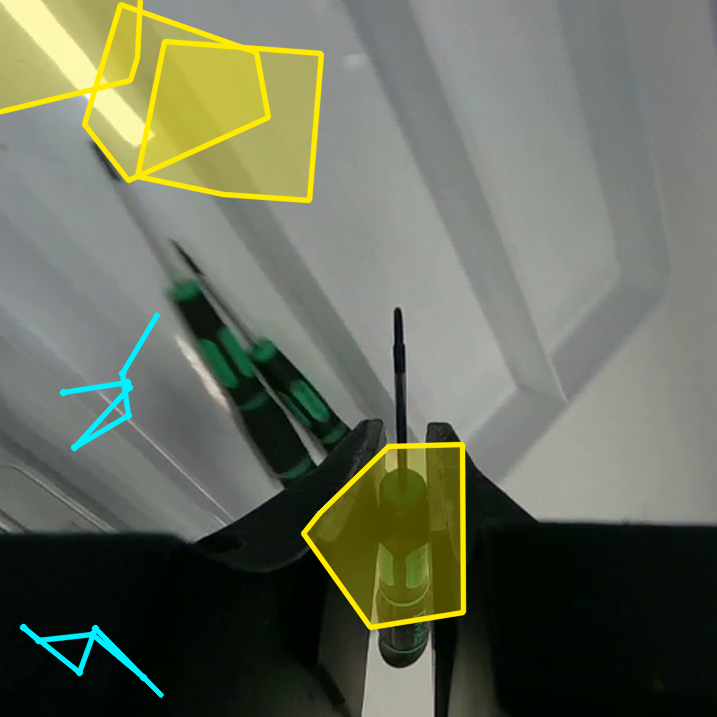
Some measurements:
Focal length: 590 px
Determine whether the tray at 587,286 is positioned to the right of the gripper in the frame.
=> Yes.
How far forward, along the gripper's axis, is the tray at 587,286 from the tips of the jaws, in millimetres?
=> 174 millimetres.
